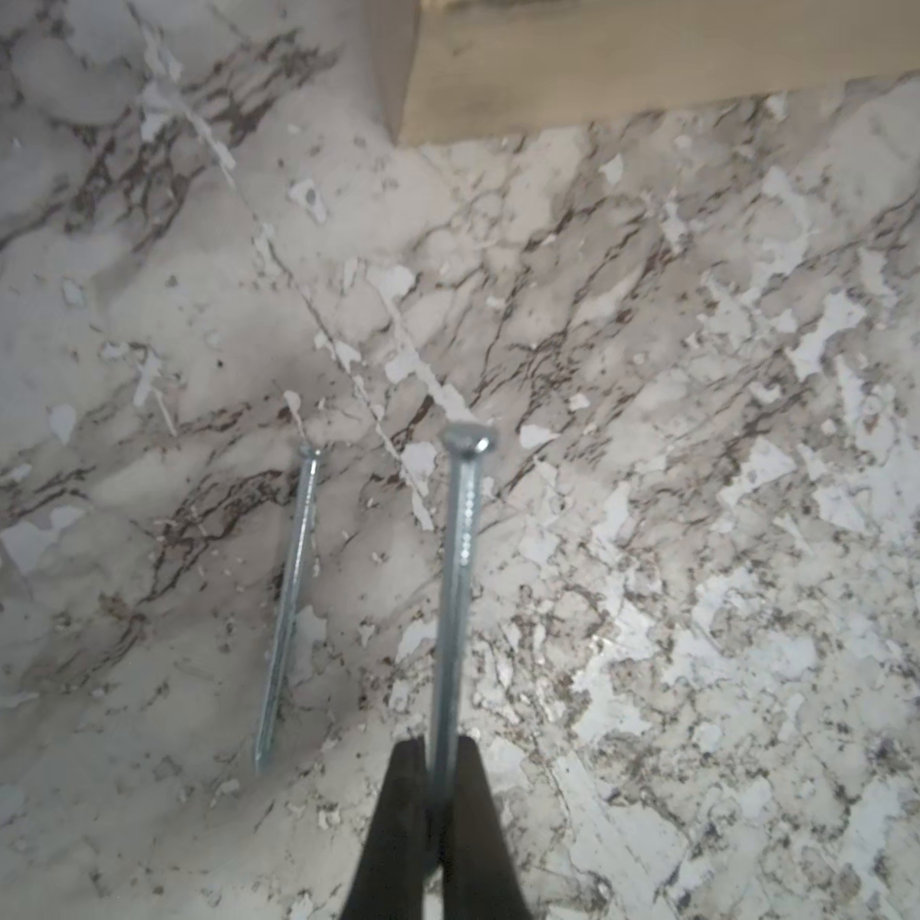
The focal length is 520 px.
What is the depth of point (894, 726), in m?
0.147
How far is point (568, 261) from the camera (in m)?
0.128
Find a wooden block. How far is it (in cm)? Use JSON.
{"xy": [484, 68], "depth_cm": 9.7}
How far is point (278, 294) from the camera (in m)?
0.117
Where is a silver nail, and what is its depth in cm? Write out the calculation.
Pixel: (310, 451)
Opposite edges: (263, 770), (312, 447)
Span in pixels = √((312 - 263)² + (770 - 447)²) = 327 px
Actual span ≈ 7.1 cm
Distance from the camera = focal length · actual span / span in pixels = 520 · 7.1 / 327 = 11.3 cm
